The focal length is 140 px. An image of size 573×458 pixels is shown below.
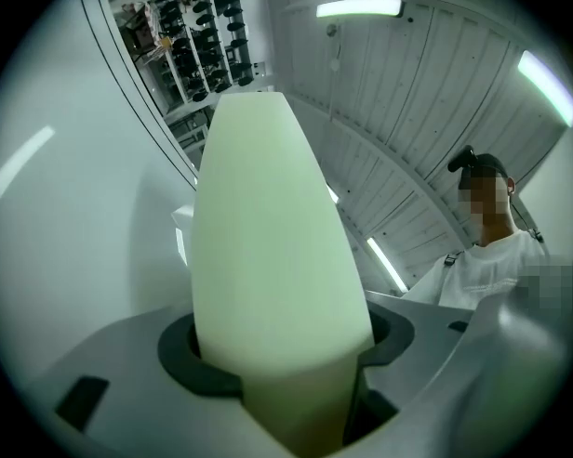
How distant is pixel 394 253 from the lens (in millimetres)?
2467

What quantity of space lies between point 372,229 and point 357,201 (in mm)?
703

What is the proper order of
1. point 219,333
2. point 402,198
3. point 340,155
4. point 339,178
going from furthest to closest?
point 339,178, point 340,155, point 402,198, point 219,333

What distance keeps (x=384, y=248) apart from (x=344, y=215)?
1.300 m

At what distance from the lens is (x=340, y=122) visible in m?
1.850

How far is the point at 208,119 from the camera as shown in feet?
7.930

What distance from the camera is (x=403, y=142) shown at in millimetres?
1327

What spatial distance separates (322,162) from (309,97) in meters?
1.563

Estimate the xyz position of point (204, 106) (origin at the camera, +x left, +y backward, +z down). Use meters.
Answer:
(1.605, -1.949, -2.373)

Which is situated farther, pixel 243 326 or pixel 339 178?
pixel 339 178

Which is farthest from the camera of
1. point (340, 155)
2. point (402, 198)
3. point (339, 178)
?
point (339, 178)

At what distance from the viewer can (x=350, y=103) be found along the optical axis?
64.56 inches

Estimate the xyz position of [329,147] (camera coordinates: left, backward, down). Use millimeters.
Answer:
(-948, -2738, -1790)

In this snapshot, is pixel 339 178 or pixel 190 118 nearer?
pixel 190 118

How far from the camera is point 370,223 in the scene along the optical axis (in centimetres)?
280.8

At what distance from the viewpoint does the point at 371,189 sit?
7.655 feet

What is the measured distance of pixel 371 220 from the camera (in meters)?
2.740

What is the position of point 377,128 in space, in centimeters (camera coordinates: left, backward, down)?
(-130.6, -154.2, -143.6)

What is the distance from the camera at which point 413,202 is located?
5.401ft

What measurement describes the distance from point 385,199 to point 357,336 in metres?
2.728

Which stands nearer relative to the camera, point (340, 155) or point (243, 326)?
point (243, 326)

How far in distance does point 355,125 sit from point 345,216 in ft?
7.415

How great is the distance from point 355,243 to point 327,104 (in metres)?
3.471
